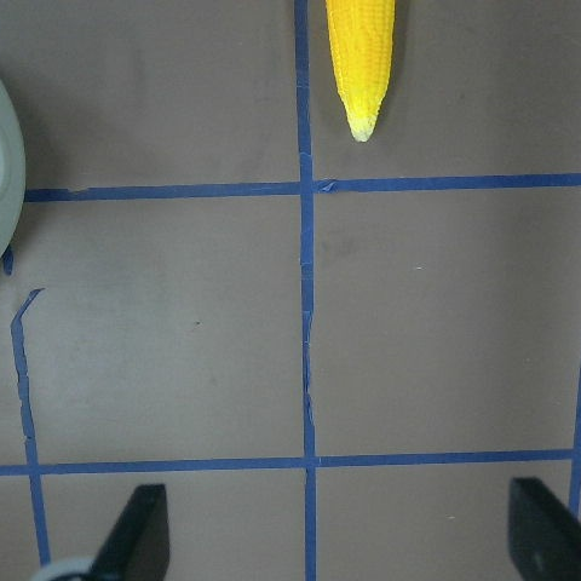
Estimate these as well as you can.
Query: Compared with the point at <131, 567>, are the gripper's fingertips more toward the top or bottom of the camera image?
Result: Top.
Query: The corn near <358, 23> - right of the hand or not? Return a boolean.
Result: True
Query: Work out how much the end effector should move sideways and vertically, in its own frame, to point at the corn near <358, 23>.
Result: Right 31mm, up 217mm.
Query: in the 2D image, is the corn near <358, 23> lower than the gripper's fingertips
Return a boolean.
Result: False.
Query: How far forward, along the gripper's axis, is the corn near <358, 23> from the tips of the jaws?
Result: Approximately 247mm.
